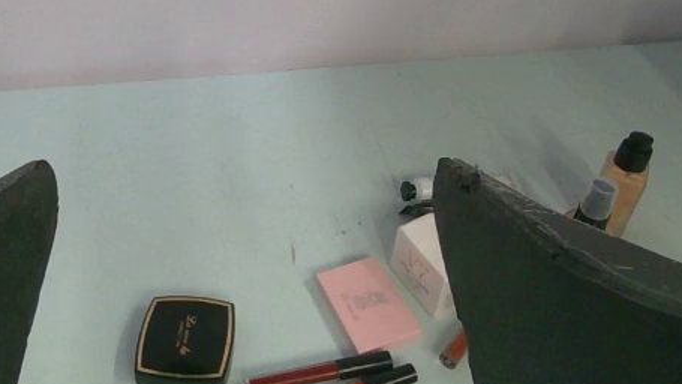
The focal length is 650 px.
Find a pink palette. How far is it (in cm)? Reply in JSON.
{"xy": [367, 303], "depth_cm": 48.4}
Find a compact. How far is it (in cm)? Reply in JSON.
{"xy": [185, 341], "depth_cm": 44.8}
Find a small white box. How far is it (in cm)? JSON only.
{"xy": [420, 261], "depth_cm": 47.7}
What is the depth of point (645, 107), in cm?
68.5
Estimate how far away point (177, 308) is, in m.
0.471
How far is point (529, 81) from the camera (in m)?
0.724
